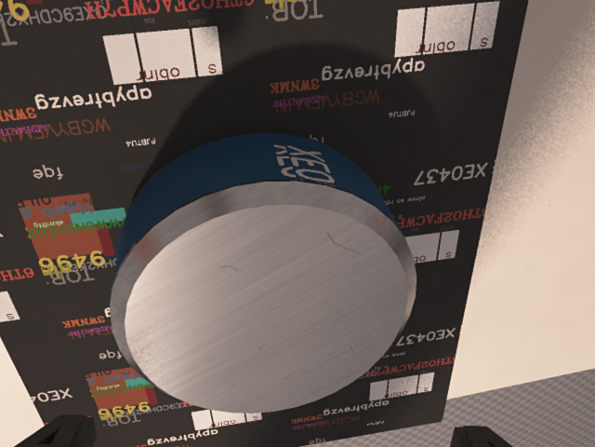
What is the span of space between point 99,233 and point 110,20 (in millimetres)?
63

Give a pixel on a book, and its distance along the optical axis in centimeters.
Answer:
[161,83], 14.0 centimeters

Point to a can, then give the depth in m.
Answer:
(258,275), 0.137 m

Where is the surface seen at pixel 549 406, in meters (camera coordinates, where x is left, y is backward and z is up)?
(-0.734, -1.587, -0.531)

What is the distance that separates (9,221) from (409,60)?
122mm

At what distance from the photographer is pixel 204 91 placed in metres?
0.143

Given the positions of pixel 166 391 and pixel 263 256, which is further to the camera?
pixel 166 391

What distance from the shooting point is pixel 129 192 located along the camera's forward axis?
0.512 feet

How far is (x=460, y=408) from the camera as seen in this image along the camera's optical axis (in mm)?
1512

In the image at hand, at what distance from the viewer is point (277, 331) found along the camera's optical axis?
149 mm

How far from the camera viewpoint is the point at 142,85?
139 mm

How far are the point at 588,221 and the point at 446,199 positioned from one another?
103mm

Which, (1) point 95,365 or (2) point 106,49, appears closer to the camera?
(2) point 106,49

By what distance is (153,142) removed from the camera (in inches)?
5.86

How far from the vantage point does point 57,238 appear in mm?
161

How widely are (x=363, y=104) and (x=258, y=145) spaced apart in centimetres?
3.4

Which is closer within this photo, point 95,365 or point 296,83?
point 296,83

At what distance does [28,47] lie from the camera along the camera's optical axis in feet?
0.423

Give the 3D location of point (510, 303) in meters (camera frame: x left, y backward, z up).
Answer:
(-0.104, -0.265, -0.039)
